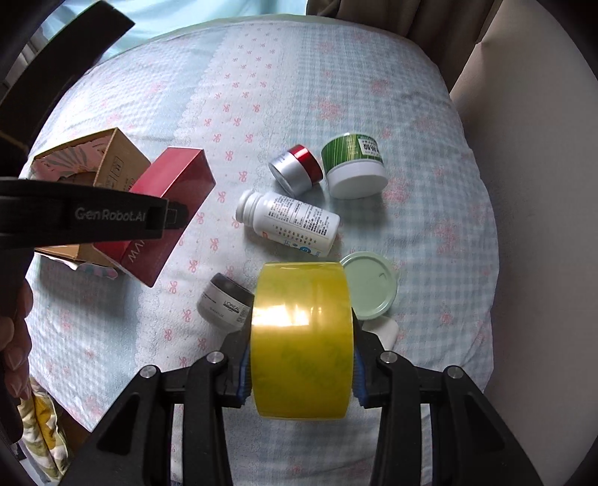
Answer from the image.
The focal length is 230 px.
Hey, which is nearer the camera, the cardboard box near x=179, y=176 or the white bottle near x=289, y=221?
The cardboard box.
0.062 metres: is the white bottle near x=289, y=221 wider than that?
No.
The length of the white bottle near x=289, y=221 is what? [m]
0.106 metres.
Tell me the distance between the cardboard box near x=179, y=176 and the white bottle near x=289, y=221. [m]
0.117 metres.
